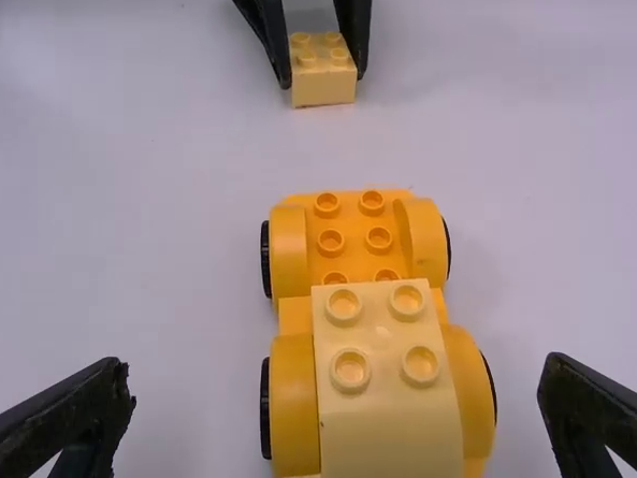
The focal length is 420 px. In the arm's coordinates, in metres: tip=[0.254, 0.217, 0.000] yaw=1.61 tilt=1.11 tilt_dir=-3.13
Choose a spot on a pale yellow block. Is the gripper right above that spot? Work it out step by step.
Pale yellow block: pixel (386, 391)
Where the gripper would land: (334, 380)
Offset right in the image ≈ 0.011 m
Offset up in the image ≈ -0.001 m
Image right, in the arm's axes = (cos(yaw), sin(yaw)) = (cos(1.61), sin(1.61)) = (-0.039, 0.999)
Image up, in the arm's axes = (-sin(yaw), cos(yaw)) = (-0.999, -0.039)
Move = offset right · image right + offset up · image up = 0.011 · (-0.039, 0.999) + (-0.001) · (-0.999, -0.039) = (0.001, 0.011) m
Target = tip + move = (0.254, 0.217) + (0.001, 0.011) = (0.255, 0.228) m
Length of the move = √(0.001² + 0.011²) = 0.011 m
Lined up (within 0.02 m)? 0.011 < 0.02, so yes
